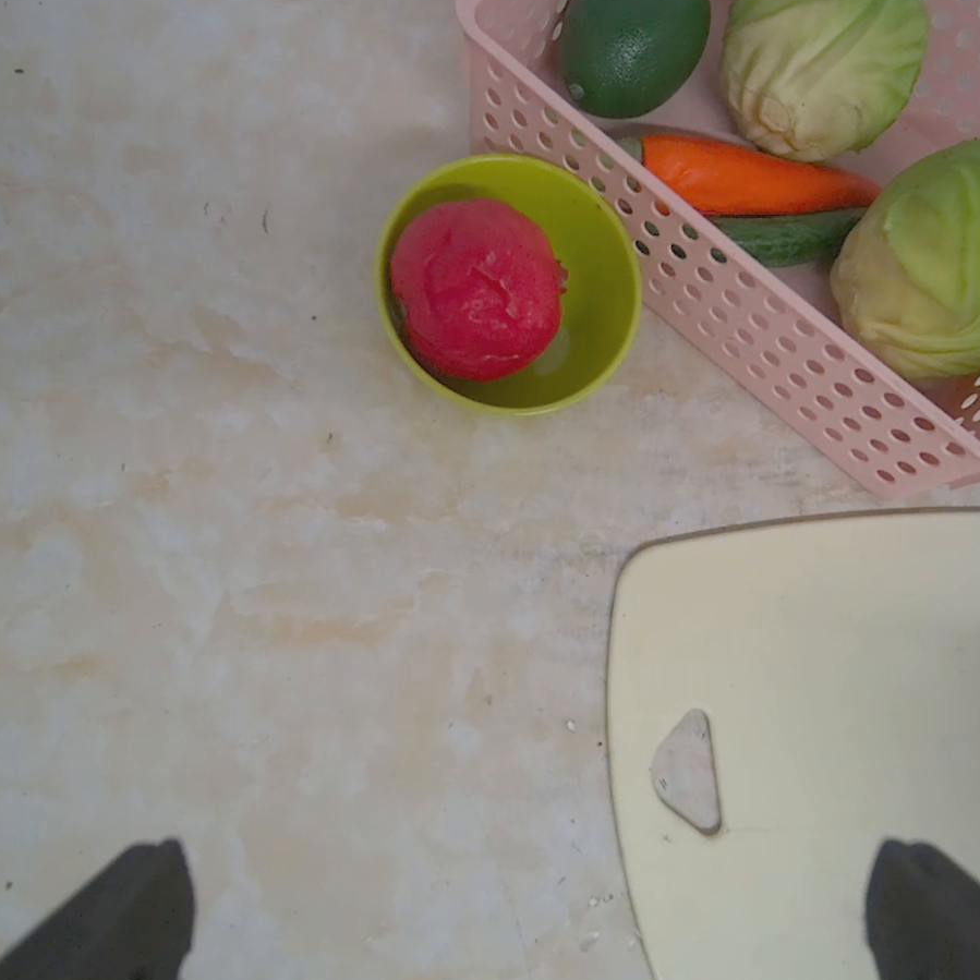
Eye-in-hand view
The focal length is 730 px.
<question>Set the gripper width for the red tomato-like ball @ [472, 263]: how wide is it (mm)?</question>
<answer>64 millimetres</answer>
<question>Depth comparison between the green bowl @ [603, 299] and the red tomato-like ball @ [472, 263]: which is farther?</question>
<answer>the green bowl</answer>
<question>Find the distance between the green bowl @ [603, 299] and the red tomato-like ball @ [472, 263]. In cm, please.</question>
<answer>7.1 centimetres</answer>
